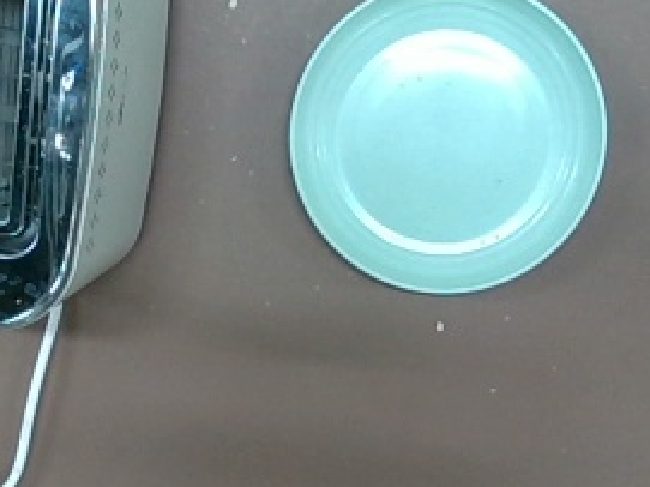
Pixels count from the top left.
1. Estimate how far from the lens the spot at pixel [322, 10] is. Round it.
approximately 60 centimeters
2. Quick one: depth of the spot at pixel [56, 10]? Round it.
approximately 43 centimeters
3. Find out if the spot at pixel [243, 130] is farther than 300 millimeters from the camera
yes
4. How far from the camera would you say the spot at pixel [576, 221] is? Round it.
approximately 60 centimeters
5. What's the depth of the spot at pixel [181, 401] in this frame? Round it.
approximately 64 centimeters
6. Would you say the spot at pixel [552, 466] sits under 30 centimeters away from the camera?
no
